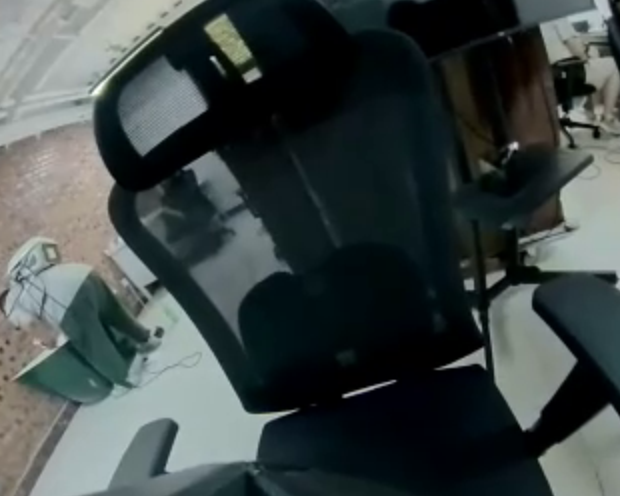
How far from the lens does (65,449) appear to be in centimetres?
147.7

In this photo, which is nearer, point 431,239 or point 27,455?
point 431,239

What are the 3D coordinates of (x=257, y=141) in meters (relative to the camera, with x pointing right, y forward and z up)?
(-0.066, 0.398, 0.143)

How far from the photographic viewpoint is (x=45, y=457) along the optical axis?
1.415m

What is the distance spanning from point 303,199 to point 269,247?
85mm

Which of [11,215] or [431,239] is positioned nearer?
[431,239]

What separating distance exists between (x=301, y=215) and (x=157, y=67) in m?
0.273

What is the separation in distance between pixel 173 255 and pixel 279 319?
0.200 meters

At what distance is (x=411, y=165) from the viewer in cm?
43.2

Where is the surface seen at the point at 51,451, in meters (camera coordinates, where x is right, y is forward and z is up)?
(-2.047, 1.487, -1.554)

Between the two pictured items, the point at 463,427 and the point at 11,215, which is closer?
the point at 463,427

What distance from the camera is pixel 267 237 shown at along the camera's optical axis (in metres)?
0.442

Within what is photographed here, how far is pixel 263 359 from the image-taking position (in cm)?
50.7

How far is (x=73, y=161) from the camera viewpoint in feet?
9.707

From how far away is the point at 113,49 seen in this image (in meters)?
3.028

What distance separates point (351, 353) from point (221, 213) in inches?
12.86

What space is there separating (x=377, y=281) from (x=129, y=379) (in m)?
2.236

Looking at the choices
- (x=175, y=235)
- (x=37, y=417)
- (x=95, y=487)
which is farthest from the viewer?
(x=37, y=417)

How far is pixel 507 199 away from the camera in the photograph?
760mm

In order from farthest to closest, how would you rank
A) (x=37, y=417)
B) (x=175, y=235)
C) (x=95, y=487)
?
(x=37, y=417) → (x=95, y=487) → (x=175, y=235)

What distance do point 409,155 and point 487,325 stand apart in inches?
36.55

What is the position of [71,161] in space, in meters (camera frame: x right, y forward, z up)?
(-2.725, 2.933, 1.183)

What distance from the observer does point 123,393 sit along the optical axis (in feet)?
6.058
